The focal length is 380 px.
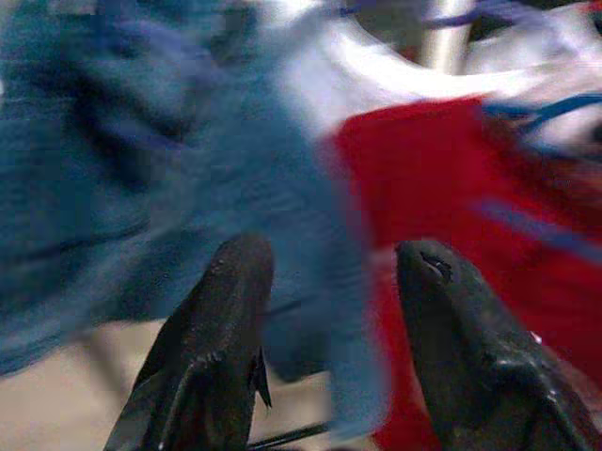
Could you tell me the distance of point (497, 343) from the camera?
0.061m

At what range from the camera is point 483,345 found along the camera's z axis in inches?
2.40

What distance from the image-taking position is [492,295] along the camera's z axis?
7.1 centimetres

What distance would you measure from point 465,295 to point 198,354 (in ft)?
0.158

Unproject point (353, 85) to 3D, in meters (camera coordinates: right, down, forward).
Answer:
(0.040, -0.116, 0.315)

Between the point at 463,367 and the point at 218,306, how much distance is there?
0.044m

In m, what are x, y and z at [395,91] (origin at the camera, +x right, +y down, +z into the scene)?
(0.075, -0.109, 0.312)

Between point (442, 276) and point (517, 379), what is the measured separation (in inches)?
0.92

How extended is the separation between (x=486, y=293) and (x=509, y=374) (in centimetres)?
1.7

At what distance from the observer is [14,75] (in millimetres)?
176

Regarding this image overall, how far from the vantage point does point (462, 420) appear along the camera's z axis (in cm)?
6.7

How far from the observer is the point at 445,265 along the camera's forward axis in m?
0.078

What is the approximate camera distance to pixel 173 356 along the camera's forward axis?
0.062 m

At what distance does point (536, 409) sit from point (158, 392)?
2.21 inches

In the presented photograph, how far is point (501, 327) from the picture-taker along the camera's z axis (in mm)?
63

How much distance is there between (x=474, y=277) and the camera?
75mm

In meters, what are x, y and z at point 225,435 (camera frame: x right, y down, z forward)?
(-0.014, 0.038, 0.068)
